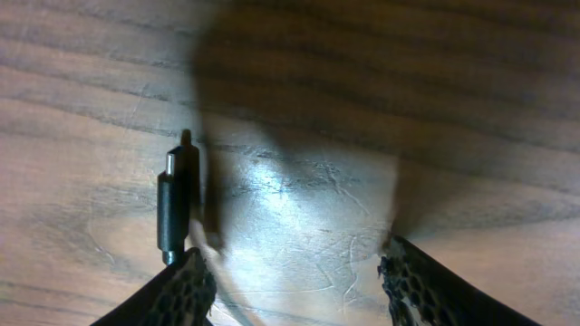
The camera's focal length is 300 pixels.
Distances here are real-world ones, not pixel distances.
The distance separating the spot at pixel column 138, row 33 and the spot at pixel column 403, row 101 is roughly 67 millimeters.
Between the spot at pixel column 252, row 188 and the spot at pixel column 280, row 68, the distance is 37 millimeters.
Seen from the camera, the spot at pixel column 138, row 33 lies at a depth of 70 millimeters.
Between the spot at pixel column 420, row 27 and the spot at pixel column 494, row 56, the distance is 20 millimeters.
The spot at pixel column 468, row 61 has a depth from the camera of 70 millimeters.
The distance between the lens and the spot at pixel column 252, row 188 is 90 millimeters.
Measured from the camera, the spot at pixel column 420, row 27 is 67 millimeters away.
